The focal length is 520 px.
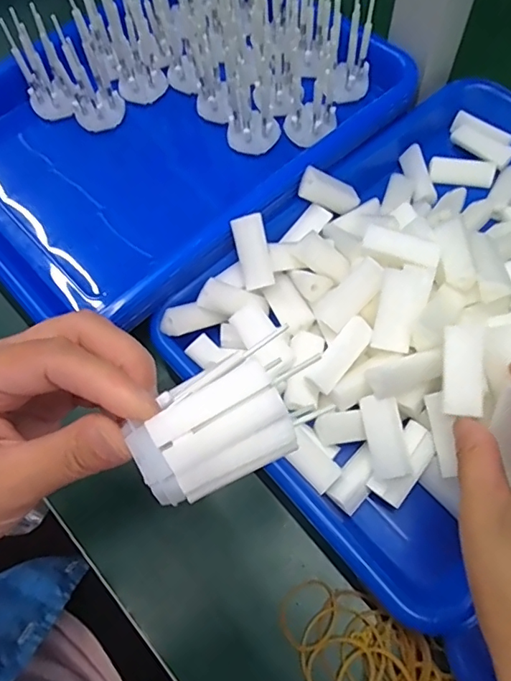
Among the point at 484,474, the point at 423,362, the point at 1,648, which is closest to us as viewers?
the point at 484,474

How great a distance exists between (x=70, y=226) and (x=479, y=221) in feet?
0.95

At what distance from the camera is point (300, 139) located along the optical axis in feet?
1.26

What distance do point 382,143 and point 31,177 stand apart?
0.870 ft

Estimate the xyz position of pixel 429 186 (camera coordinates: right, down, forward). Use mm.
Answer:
(127, -112, 376)

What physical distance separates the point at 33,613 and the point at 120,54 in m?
0.42

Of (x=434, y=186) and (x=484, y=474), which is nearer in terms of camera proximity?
(x=484, y=474)

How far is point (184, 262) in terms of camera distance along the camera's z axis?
0.32 meters

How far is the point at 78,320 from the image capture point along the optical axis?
0.659 ft

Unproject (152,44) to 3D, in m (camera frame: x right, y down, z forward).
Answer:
(-0.081, -0.233, 0.406)

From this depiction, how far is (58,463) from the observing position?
0.18 m

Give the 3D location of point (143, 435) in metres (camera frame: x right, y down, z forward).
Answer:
(-0.039, 0.033, 0.178)

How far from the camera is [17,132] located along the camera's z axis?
42.8 centimetres

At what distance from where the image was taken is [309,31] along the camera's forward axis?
392mm

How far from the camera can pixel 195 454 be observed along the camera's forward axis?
178 mm

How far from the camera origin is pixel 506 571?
189 mm

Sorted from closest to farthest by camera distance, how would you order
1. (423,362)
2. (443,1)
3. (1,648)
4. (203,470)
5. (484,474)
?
(203,470)
(484,474)
(423,362)
(1,648)
(443,1)

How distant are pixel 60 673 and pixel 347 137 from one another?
17.38 inches

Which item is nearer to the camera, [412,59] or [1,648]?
[1,648]

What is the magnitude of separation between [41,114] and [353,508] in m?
0.38

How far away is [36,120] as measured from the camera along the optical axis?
0.42 metres

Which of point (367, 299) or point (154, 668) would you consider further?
point (154, 668)

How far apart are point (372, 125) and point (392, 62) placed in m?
0.06
